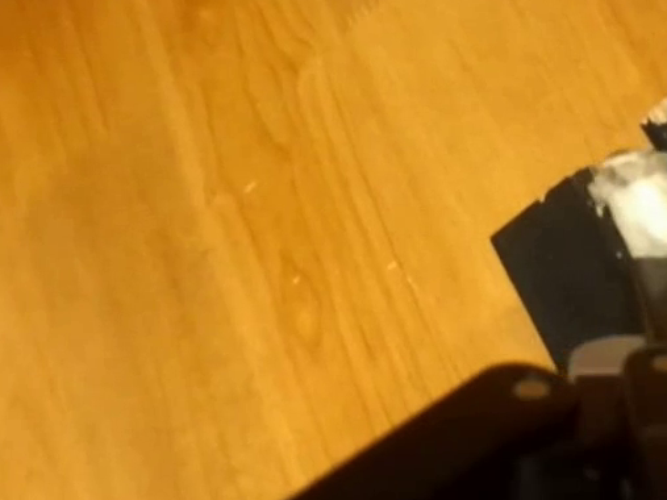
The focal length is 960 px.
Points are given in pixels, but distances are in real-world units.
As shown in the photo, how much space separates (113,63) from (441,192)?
0.550 feet

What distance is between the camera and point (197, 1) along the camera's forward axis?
0.373m

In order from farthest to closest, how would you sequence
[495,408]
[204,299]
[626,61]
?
1. [204,299]
2. [626,61]
3. [495,408]

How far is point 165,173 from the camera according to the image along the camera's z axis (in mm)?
366

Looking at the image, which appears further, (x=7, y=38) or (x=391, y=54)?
(x=7, y=38)

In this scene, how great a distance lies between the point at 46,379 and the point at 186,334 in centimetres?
7.1

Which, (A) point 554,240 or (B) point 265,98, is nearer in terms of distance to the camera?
(A) point 554,240

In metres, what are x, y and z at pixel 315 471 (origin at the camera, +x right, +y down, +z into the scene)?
(-0.005, 0.067, 0.299)

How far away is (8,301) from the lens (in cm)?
40.8

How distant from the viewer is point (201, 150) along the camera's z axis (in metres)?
0.357

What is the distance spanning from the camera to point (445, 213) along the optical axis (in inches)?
11.23

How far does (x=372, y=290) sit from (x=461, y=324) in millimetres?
34

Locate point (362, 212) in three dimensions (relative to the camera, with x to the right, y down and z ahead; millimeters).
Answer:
(9, -12, 306)

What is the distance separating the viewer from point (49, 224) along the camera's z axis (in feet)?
1.319

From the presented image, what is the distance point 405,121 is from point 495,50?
36 mm

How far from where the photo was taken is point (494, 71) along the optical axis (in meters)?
0.283

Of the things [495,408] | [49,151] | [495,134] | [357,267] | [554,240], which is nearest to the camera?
[495,408]

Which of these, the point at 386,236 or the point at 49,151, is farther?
the point at 49,151

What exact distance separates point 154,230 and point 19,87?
0.111m

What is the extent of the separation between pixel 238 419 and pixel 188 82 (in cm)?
12.6

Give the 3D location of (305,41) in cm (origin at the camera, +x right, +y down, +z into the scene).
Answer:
(-0.9, -7.1, 33.5)

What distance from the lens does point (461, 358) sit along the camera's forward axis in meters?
0.273

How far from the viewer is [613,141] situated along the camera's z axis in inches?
10.03
